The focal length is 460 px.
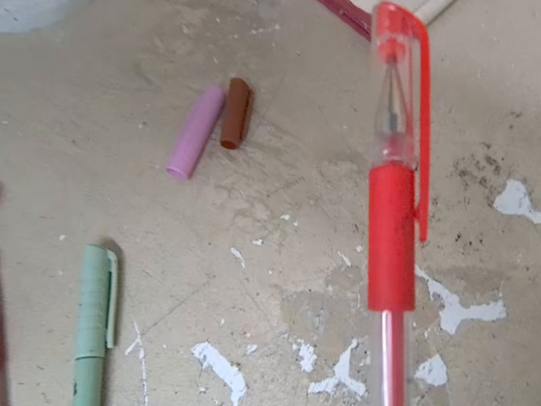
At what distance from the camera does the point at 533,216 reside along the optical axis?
0.22 m

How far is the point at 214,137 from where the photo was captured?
0.976 ft

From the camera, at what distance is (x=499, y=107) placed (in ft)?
0.83

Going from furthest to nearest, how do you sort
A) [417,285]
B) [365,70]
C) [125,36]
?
1. [125,36]
2. [365,70]
3. [417,285]

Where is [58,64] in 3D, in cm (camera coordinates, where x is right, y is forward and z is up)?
(-13.4, 35.6, 8.4)

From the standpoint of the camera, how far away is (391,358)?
0.293 ft

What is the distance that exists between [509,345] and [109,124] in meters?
0.27

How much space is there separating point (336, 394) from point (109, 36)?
27.3cm

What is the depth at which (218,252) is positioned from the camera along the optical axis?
0.868 feet

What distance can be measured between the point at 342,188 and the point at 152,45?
0.17m

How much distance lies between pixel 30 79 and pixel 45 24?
0.145 feet

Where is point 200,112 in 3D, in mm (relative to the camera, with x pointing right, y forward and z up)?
(-37, 294, 49)

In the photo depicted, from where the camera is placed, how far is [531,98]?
0.25m

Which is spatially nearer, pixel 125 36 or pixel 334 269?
pixel 334 269

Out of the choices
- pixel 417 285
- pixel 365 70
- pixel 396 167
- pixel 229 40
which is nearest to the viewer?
pixel 396 167

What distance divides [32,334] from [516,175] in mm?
273

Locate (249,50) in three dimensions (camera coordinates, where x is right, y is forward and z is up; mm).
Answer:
(-10, 320, 92)

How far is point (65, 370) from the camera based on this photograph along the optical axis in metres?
0.26

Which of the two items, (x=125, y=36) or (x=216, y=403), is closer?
(x=216, y=403)

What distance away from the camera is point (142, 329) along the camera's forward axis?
0.26m

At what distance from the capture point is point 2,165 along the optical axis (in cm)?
33.1

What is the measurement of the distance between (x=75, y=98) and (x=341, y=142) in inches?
7.02
